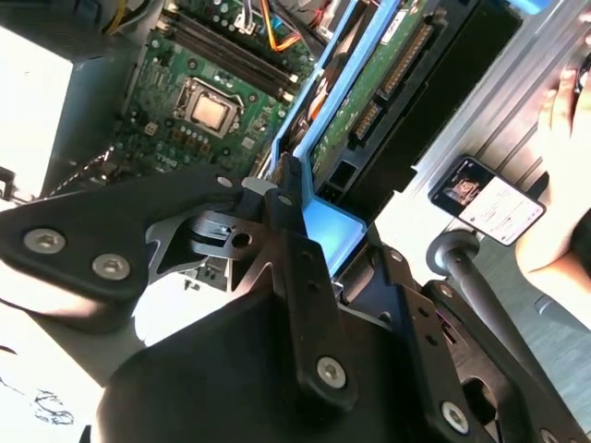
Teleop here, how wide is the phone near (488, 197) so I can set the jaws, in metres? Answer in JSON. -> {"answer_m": 0.077}
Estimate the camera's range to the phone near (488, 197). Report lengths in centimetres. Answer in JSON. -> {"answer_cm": 49.9}
